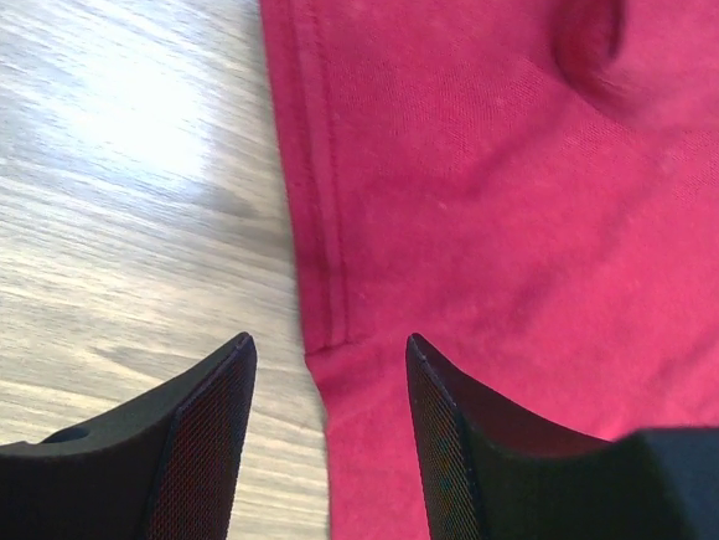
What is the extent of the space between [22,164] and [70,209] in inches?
0.69

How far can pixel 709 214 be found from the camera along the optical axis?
0.18 metres

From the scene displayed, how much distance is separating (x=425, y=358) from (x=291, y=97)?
0.08 m

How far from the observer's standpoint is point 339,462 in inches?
8.52

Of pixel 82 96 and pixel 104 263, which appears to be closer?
pixel 82 96

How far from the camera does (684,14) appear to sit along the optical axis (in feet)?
0.44

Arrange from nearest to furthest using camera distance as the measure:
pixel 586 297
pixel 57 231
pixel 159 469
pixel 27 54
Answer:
1. pixel 159 469
2. pixel 27 54
3. pixel 57 231
4. pixel 586 297

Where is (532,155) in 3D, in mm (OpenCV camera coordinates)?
(57, -37, 161)

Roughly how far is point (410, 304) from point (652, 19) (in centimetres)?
11.1

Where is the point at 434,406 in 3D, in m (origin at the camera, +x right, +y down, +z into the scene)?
(0.017, 0.030, 0.107)

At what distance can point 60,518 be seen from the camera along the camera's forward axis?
53mm

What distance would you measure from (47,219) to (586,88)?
173 millimetres

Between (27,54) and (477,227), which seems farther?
(477,227)

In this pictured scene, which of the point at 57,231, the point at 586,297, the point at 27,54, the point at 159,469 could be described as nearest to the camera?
the point at 159,469

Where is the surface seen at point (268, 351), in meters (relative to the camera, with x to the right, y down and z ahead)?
(-0.035, 0.032, 0.186)

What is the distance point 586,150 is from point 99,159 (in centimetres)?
15.5

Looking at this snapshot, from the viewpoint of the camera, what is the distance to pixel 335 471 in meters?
0.22

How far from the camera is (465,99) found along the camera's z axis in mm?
150

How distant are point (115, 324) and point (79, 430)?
0.10m

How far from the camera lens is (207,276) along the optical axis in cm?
16.8

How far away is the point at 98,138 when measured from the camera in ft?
0.47

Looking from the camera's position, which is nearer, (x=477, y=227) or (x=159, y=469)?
(x=159, y=469)

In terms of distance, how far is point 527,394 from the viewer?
0.693 feet
